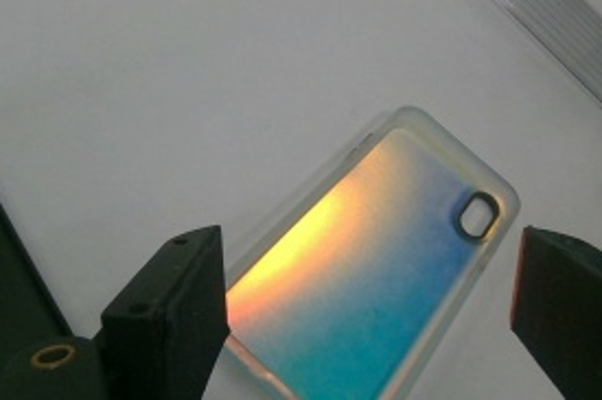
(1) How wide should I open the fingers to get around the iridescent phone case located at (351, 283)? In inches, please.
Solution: Somewhere near 3.1 in.
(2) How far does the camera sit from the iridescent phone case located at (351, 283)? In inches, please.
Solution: Roughly 7.3 in from the viewpoint.
